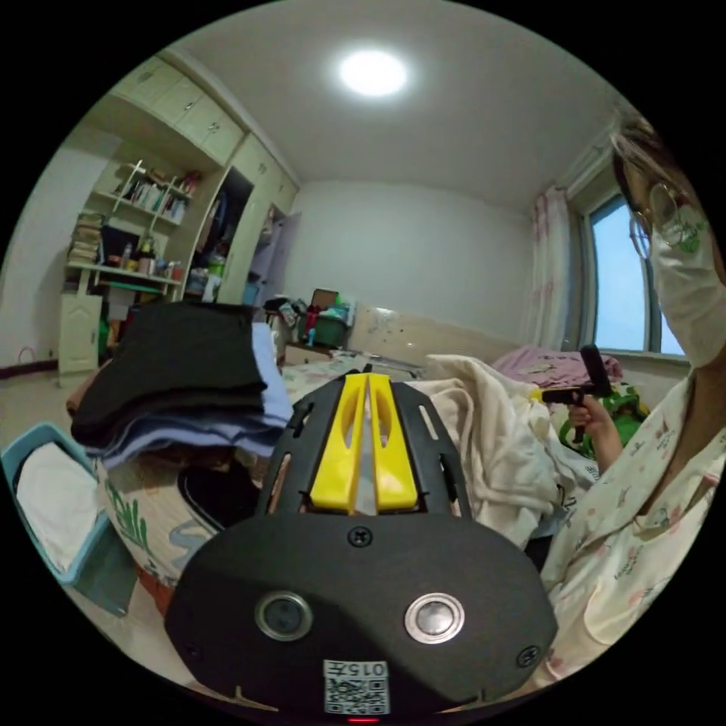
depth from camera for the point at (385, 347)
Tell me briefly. 11.4 ft or so.
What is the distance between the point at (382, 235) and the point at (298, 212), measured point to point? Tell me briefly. 6.0 ft or so.
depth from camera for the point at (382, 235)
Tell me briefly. It's about 11.1 ft away.
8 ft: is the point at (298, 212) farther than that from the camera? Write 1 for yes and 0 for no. 1
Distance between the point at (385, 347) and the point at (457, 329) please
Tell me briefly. About 4.1 ft apart.
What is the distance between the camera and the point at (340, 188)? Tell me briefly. The point at (340, 188) sits about 10.9 ft away.
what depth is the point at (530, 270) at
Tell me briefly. I'd estimate 9.9 ft.
